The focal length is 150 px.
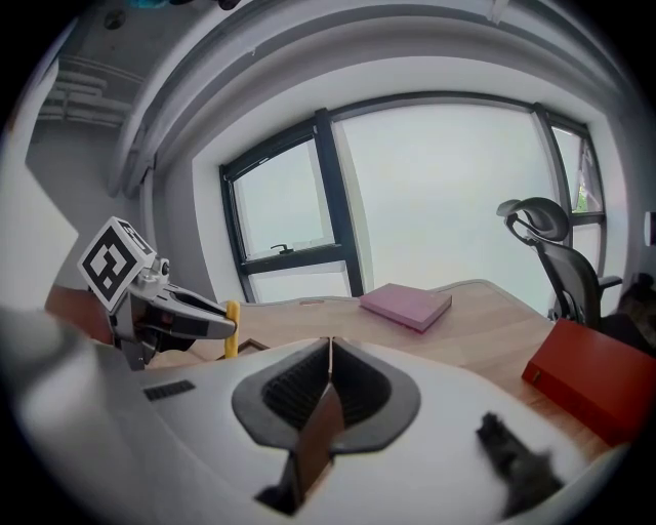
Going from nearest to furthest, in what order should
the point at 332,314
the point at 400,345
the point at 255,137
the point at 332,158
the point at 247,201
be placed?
the point at 400,345 < the point at 332,314 < the point at 332,158 < the point at 255,137 < the point at 247,201

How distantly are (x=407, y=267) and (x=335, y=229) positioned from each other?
1.625ft

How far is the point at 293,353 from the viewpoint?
0.259ft

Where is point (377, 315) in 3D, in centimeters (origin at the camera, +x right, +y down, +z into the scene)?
(13.8, 15.5, 42.8)

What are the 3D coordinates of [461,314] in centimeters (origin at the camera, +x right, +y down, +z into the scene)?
(33.7, 13.4, 31.6)

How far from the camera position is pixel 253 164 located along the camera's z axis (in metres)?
0.972

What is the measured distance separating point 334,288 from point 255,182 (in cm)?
101.0

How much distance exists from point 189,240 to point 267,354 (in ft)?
4.449

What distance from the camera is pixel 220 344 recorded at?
1.331 feet

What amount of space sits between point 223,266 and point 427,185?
148.9 centimetres

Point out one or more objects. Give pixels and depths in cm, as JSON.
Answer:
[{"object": "screwdriver", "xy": [233, 310], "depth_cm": 17.5}]

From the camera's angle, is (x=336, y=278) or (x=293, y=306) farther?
(x=336, y=278)

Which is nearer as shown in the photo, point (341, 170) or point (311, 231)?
point (341, 170)

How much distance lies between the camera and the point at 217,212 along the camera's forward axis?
3.368 ft

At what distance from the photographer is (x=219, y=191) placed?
1.049 m

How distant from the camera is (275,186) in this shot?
1023 mm

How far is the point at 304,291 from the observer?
111.4cm

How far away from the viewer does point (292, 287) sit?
3.736 ft
